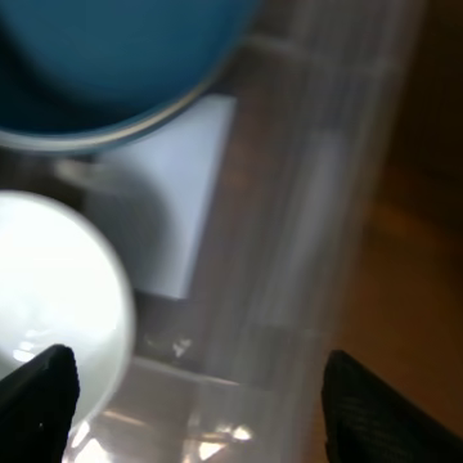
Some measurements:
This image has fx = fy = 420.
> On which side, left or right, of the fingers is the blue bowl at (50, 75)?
I'd say left.
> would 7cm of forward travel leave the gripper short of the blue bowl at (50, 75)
yes
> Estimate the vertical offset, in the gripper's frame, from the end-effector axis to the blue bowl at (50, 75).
I'd say 5.4cm up.
